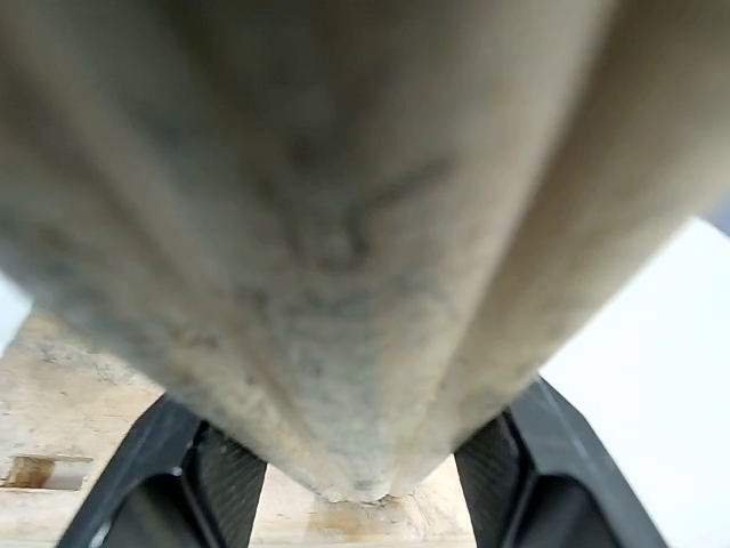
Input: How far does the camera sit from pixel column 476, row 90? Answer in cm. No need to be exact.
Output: 3 cm.
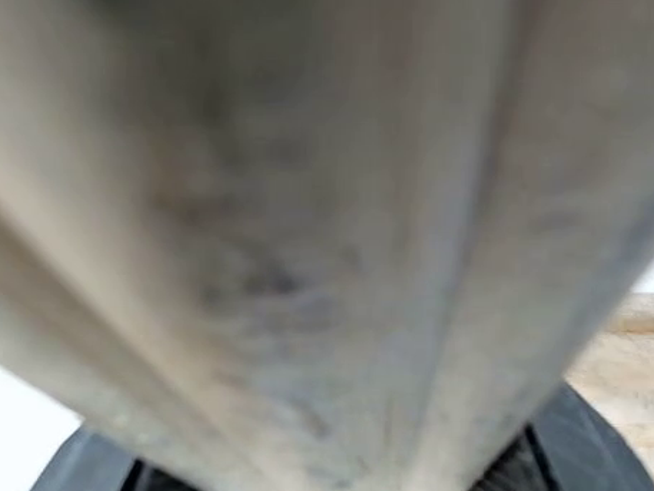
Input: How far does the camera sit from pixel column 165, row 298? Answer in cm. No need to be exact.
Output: 4 cm.
